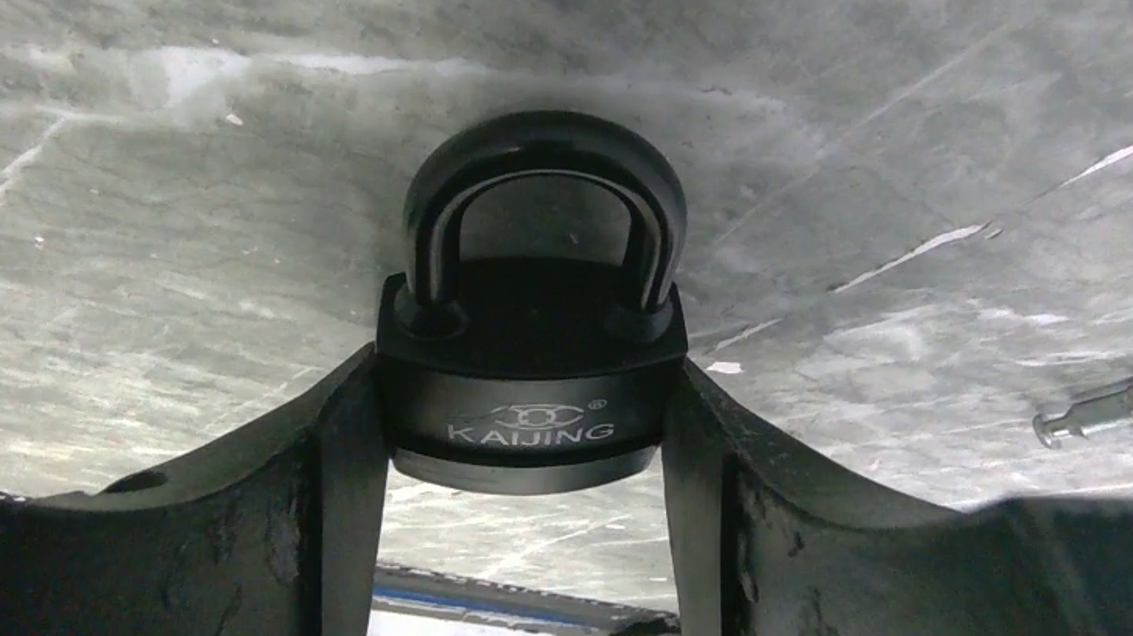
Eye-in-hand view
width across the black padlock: 0.05 metres
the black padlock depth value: 0.11 metres
